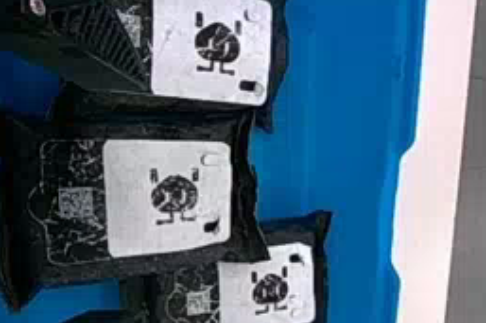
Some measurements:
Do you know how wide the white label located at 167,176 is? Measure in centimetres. Close to 6.3 centimetres.
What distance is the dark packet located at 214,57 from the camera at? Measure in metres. About 0.208 metres from the camera.
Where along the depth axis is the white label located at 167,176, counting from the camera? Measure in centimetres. 20.4 centimetres.
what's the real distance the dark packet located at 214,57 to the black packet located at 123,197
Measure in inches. Estimated: 3.3 inches.
